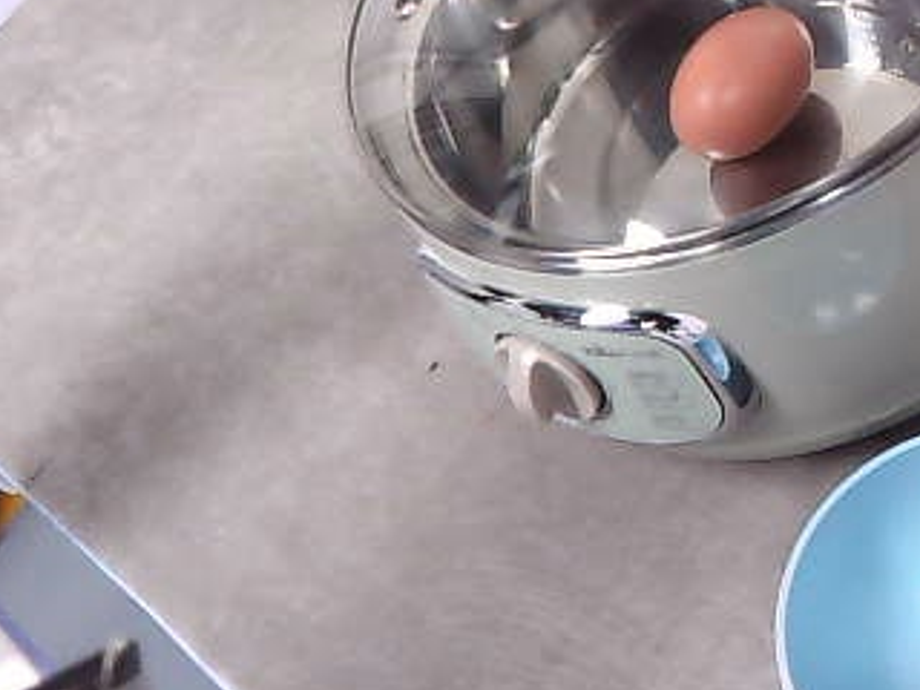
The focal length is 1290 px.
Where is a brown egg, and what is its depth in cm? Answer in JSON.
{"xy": [743, 79], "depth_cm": 44.1}
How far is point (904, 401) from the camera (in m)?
0.41
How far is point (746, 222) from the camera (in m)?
0.34
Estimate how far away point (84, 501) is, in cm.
59.4
